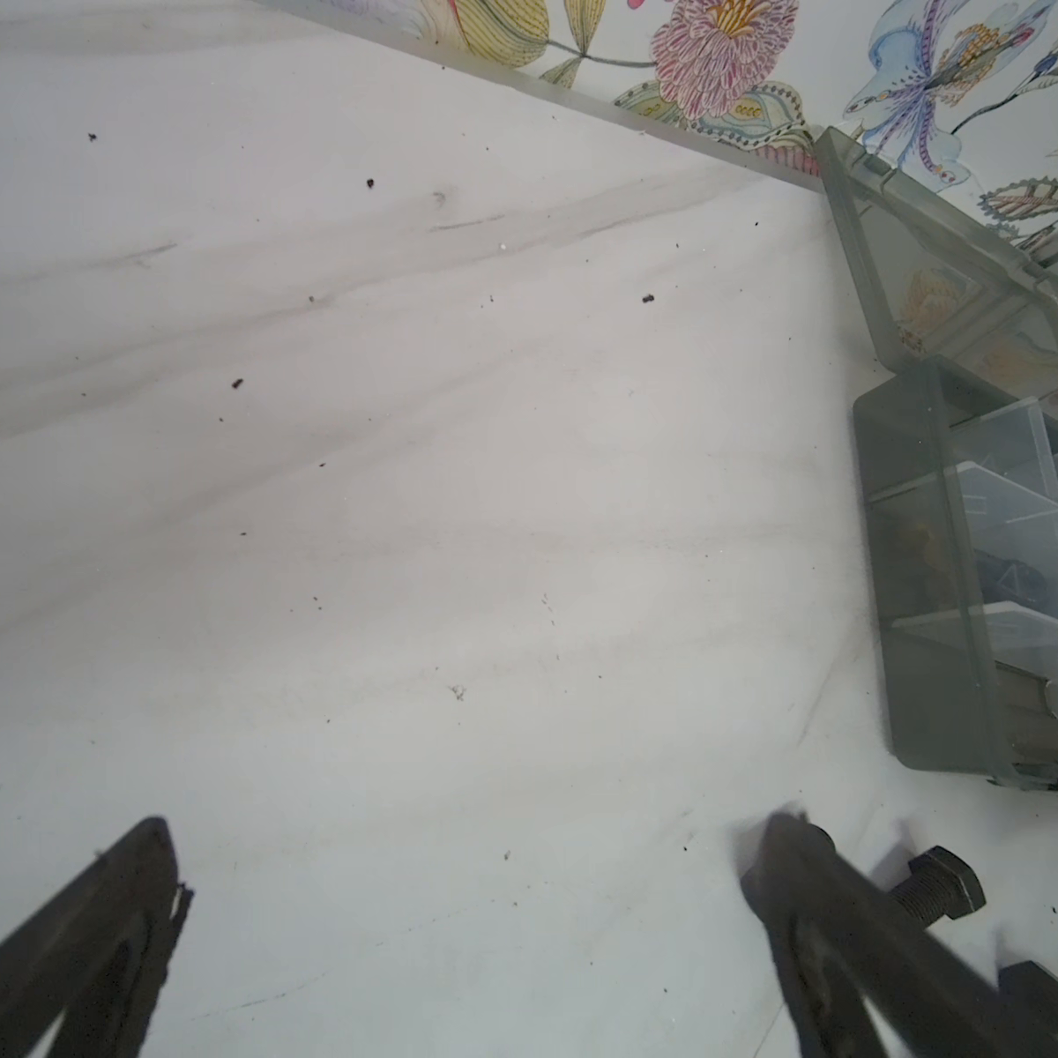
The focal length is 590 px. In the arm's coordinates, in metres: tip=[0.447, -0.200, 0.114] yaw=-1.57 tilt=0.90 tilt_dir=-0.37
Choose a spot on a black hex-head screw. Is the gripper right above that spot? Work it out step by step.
Black hex-head screw: pixel (940, 890)
Going straight down, the gripper lands at: (337, 801)
Gap right in the picture ≈ 0.248 m
Gap up in the picture ≈ -0.039 m
Picture right, in the arm's axes = (cos(yaw), sin(yaw)) = (cos(-1.57), sin(-1.57)) = (0.001, -1.000)
Picture up, in the arm's axes = (-sin(yaw), cos(yaw)) = (1.000, 0.001)
Move = gap right × picture right + gap up × picture up = 0.248 × (0.001, -1.000) + (-0.039) × (1.000, 0.001) = (-0.039, -0.248) m
Target = tip + move = (0.447, -0.200) + (-0.039, -0.248) = (0.408, -0.448) m
Length of the move = √((-0.039)² + (-0.248)²) = 0.251 m
Lined up (within 0.02 m)? 0.251 ≥ 0.02, so no
